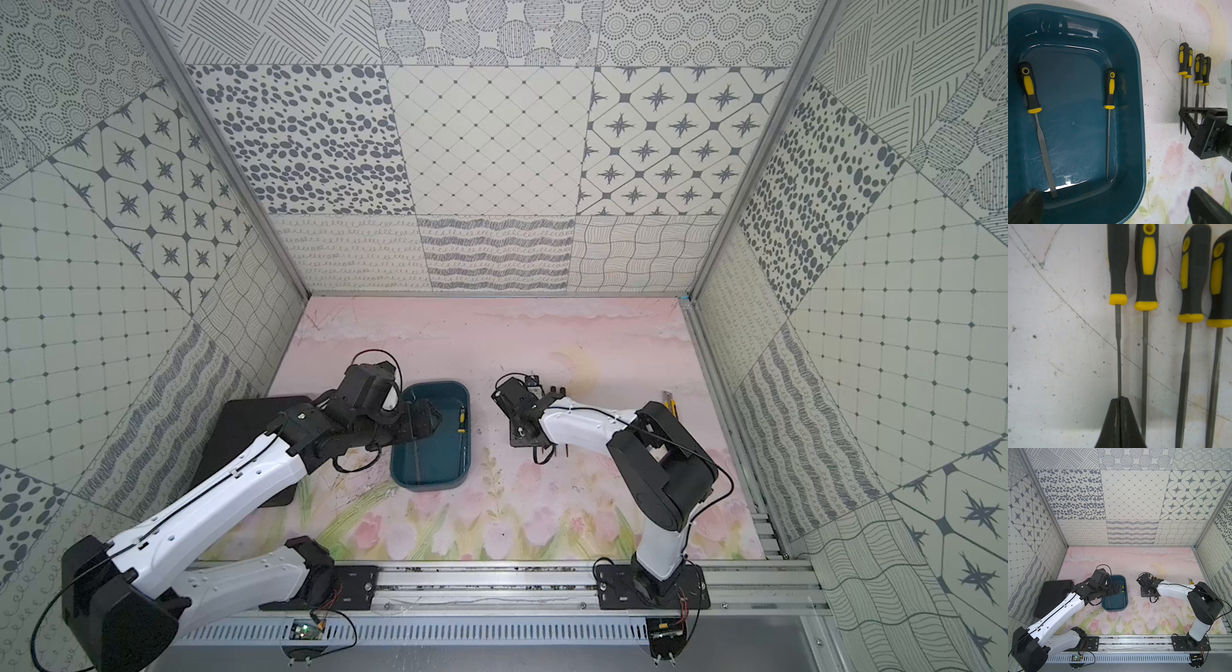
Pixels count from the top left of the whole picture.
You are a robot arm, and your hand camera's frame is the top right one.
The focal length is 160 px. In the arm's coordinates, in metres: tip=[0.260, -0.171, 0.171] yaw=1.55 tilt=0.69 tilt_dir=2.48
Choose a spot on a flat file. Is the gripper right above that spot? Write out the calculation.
Flat file: at (1039, 132)
Going straight down, the gripper lands at: (1071, 151)
Gap right in the image ≈ -0.043 m
Gap up in the image ≈ 0.029 m
Image right, in the arm's axes = (cos(yaw), sin(yaw)) = (cos(1.55), sin(1.55)) = (0.021, 1.000)
Image up, in the arm's axes = (-sin(yaw), cos(yaw)) = (-1.000, 0.021)
Move = gap right × image right + gap up × image up = -0.043 × (0.021, 1.000) + 0.029 × (-1.000, 0.021) = (-0.030, -0.042) m
Goal = tip + move = (0.260, -0.171) + (-0.030, -0.042) = (0.230, -0.213) m
Distance to move = √((-0.030)² + (-0.042)²) = 0.052 m
Lined up (within 0.02 m)? 0.052 ≥ 0.02, so no
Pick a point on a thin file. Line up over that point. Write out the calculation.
Thin file: at (1109, 123)
Going straight down, the gripper lands at: (1071, 151)
Gap right in the image ≈ 0.061 m
Gap up in the image ≈ 0.039 m
Image right, in the arm's axes = (cos(yaw), sin(yaw)) = (cos(1.55), sin(1.55)) = (0.021, 1.000)
Image up, in the arm's axes = (-sin(yaw), cos(yaw)) = (-1.000, 0.021)
Move = gap right × image right + gap up × image up = 0.061 × (0.021, 1.000) + 0.039 × (-1.000, 0.021) = (-0.038, 0.062) m
Goal = tip + move = (0.260, -0.171) + (-0.038, 0.062) = (0.222, -0.109) m
Distance to move = √((-0.038)² + 0.062²) = 0.073 m
Lined up before the move (within 0.02 m)? 0.073 ≥ 0.02, so no
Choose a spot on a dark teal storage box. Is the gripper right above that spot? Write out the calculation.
Dark teal storage box: at (1130, 119)
Going straight down, the gripper lands at: (1071, 151)
Gap right in the image ≈ 0.081 m
Gap up in the image ≈ 0.046 m
Image right, in the arm's axes = (cos(yaw), sin(yaw)) = (cos(1.55), sin(1.55)) = (0.021, 1.000)
Image up, in the arm's axes = (-sin(yaw), cos(yaw)) = (-1.000, 0.021)
Move = gap right × image right + gap up × image up = 0.081 × (0.021, 1.000) + 0.046 × (-1.000, 0.021) = (-0.044, 0.082) m
Goal = tip + move = (0.260, -0.171) + (-0.044, 0.082) = (0.216, -0.089) m
Distance to move = √((-0.044)² + 0.082²) = 0.093 m
Lined up (within 0.02 m)? 0.093 ≥ 0.02, so no
